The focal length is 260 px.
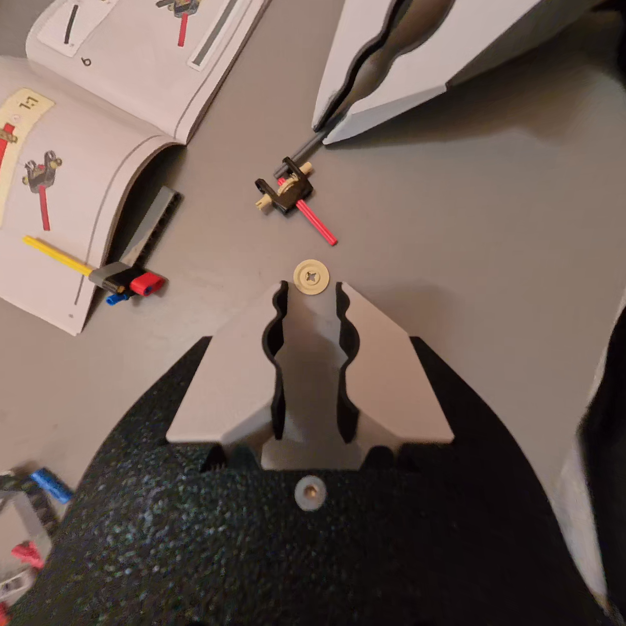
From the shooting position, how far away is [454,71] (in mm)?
116

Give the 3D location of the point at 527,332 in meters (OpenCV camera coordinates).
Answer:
(0.129, 0.012, 0.158)

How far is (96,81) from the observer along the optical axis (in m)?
0.152

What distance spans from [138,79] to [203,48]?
4.3 centimetres

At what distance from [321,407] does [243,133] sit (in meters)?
0.169

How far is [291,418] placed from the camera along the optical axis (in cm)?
15.1

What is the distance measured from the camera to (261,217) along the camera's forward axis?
156 millimetres

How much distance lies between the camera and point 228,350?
0.089 m

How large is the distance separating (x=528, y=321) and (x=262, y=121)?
20.0 centimetres

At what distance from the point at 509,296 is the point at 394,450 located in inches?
5.66

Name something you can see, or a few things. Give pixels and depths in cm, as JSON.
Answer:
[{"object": "open instruction booklet", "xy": [118, 101], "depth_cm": 15.3}, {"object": "small assembly", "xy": [286, 191], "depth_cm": 15.0}, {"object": "flat tan gear", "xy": [311, 278], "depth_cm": 15.5}]

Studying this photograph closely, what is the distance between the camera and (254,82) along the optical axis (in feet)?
0.523

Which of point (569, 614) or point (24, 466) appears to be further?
point (24, 466)

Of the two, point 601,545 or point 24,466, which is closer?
point 24,466

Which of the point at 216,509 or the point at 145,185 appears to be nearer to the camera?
the point at 216,509

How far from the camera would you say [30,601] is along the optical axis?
0.135 feet

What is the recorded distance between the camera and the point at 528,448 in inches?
6.07

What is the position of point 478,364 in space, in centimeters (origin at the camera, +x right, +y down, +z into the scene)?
(9.8, 3.1, 15.6)
